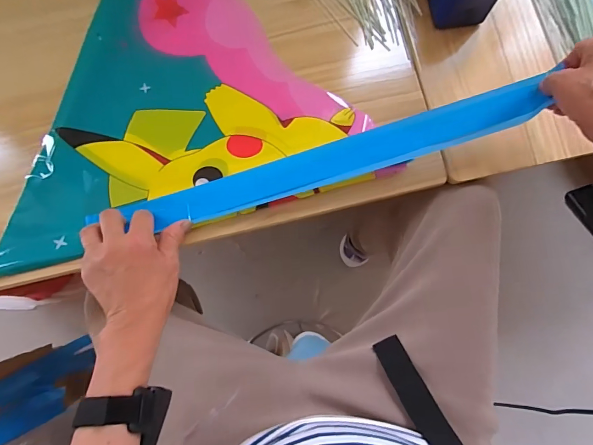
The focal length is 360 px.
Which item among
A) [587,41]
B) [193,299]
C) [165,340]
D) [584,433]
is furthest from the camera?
[584,433]

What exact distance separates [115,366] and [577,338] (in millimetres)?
962

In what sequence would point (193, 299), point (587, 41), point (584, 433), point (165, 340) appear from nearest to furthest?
1. point (587, 41)
2. point (165, 340)
3. point (193, 299)
4. point (584, 433)

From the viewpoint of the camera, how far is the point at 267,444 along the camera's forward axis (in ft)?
1.167

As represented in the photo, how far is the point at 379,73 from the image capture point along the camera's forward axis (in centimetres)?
48.4

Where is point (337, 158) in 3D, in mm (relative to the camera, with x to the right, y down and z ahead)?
(51, -80, 455)

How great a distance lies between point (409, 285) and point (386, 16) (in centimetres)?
36.3

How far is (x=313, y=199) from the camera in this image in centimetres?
45.0

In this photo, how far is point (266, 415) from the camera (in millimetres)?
391

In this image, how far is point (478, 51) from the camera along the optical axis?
0.497 metres

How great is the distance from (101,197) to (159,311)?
176mm

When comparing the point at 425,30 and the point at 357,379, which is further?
the point at 425,30

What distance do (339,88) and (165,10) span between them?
252mm

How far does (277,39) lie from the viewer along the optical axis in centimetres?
48.4

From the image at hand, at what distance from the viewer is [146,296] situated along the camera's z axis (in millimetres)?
353

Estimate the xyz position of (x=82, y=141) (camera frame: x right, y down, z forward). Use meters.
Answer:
(-0.268, -0.102, 0.454)

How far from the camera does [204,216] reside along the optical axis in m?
0.439

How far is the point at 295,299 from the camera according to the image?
951 mm

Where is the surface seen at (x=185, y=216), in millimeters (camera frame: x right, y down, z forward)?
(-134, -7, 437)

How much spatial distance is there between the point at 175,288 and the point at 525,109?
1.464 ft

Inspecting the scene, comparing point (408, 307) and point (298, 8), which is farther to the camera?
point (298, 8)

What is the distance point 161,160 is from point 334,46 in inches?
10.82

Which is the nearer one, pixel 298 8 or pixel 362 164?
pixel 362 164
